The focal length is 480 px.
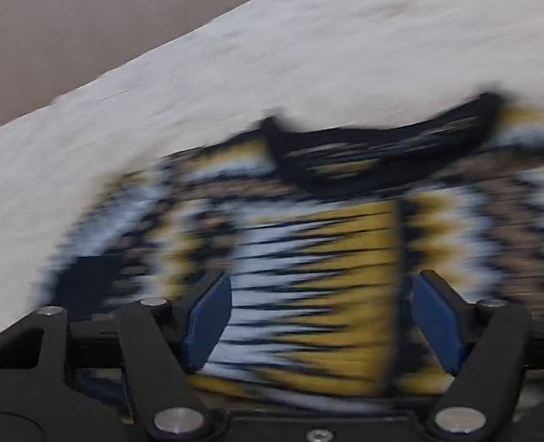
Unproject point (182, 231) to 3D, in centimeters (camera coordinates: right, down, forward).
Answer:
(-6.1, 0.7, 32.1)

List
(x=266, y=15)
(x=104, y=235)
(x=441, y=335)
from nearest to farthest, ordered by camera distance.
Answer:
(x=441, y=335), (x=104, y=235), (x=266, y=15)

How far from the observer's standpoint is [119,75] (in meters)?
0.696

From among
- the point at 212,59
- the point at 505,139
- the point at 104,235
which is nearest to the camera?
the point at 505,139

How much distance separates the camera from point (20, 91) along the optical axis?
1.192m

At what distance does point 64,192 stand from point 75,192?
0.071ft

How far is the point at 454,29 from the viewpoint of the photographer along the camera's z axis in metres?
0.421

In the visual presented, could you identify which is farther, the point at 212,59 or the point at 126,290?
the point at 212,59

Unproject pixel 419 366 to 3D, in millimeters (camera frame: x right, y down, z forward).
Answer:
(57, 58, 175)

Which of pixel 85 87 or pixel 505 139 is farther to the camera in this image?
pixel 85 87

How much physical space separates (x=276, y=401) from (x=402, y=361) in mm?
55

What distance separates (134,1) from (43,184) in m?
0.972

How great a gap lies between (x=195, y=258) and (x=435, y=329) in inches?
8.05

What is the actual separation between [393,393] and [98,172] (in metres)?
0.365

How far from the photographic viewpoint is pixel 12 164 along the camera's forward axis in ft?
1.833

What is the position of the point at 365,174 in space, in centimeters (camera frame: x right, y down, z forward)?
(5.9, -2.9, 29.2)

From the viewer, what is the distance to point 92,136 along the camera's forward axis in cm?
52.5

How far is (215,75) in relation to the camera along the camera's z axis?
0.537 meters

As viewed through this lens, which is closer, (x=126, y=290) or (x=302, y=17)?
(x=126, y=290)

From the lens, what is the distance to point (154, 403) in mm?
64

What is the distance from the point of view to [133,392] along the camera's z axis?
67 mm

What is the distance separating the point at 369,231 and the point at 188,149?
0.700 ft

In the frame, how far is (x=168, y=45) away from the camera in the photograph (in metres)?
0.726
